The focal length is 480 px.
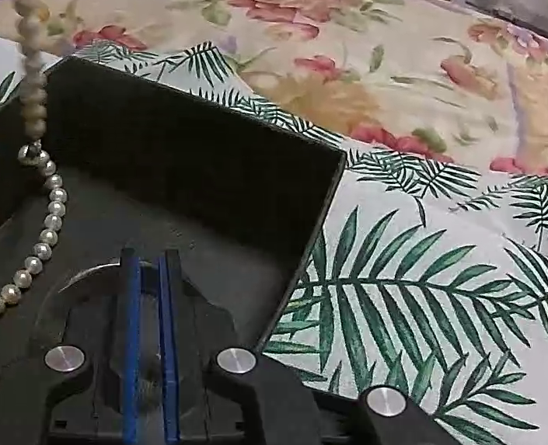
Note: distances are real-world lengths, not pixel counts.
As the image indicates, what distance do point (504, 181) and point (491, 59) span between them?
1.820ft

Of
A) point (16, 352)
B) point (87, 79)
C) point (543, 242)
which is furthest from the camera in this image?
point (543, 242)

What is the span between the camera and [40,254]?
7.11 inches

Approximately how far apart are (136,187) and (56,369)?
14.2cm

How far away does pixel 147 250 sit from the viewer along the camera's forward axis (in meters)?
0.196

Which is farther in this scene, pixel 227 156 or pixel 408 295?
pixel 408 295

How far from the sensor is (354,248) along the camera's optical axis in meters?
0.216

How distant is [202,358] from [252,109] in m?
0.640

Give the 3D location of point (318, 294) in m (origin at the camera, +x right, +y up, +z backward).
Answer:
(0.019, -0.030, -0.199)

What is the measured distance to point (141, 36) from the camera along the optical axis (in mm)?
798

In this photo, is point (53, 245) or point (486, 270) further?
point (486, 270)

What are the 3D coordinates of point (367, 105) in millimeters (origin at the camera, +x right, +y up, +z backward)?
(159, 186, -767)

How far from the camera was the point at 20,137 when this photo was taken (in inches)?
6.84

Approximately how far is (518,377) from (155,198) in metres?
0.184

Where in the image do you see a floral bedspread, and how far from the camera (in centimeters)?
(308,12), 96.6 centimeters

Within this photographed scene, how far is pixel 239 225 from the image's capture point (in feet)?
0.649

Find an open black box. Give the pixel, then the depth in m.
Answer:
[199, 121], 0.179 m

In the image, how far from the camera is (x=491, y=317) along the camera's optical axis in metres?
0.203

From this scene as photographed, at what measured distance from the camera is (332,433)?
0.078 metres
